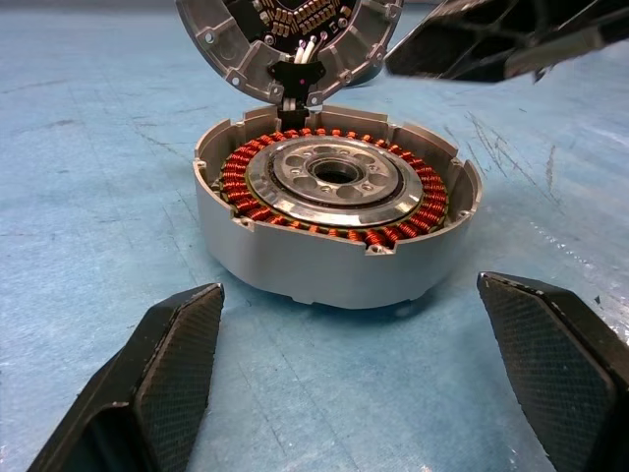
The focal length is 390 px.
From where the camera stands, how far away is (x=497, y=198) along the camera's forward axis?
189 millimetres

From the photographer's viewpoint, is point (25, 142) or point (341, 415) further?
point (25, 142)

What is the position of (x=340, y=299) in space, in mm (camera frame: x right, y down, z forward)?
(7, 17, 109)

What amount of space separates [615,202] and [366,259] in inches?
7.00

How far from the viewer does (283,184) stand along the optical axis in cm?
12.4

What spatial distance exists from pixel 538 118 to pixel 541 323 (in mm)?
259

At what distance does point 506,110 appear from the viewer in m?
0.286

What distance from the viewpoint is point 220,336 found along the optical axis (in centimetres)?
11.0

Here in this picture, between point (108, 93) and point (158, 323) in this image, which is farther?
point (108, 93)

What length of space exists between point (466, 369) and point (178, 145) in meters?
0.167

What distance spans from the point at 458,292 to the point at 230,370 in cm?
8.1

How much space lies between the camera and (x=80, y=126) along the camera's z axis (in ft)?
0.661

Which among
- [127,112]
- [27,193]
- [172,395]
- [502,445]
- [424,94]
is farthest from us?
[424,94]

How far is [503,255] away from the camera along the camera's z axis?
0.509 feet

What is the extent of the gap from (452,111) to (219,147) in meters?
0.196

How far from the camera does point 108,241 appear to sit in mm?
136

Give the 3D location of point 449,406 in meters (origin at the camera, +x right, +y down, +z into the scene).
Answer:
(0.036, 0.045, 0.101)

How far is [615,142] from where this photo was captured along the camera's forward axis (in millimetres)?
264

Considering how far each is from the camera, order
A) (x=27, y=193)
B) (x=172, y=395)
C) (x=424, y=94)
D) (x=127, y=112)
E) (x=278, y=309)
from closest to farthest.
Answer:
(x=172, y=395)
(x=278, y=309)
(x=27, y=193)
(x=127, y=112)
(x=424, y=94)

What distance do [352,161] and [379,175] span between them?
0.48 inches

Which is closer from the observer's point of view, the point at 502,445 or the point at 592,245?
the point at 502,445

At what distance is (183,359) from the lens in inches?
3.05

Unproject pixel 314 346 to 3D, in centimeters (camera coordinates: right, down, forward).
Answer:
(0.0, 3.1, 11.1)
